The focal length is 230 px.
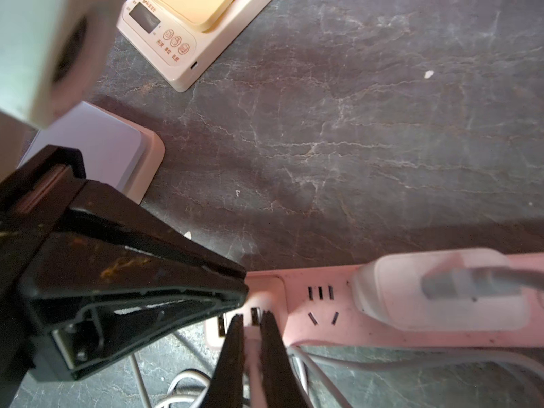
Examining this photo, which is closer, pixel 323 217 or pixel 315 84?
pixel 323 217

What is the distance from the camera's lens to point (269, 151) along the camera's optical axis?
20.8 centimetres

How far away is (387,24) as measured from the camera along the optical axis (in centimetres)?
21.6

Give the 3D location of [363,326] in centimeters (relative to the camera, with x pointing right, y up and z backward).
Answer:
(5.4, -7.0, -14.8)

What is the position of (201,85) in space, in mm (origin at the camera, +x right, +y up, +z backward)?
(-75, 116, -232)

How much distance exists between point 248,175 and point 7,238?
0.522 ft

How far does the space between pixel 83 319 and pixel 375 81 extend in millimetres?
244

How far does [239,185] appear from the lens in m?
0.205

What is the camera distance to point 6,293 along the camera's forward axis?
0.053 metres

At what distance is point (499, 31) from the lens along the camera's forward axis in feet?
0.660

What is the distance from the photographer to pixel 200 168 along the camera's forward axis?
0.702ft

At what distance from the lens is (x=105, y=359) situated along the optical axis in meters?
0.090

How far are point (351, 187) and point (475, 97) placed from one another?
0.112 metres

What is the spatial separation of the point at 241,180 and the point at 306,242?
0.249 ft

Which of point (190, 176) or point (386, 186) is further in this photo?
point (190, 176)

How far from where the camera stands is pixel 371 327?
0.147 meters

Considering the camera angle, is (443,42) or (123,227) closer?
(123,227)

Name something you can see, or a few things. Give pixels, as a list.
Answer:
- USB ports (255, 315)
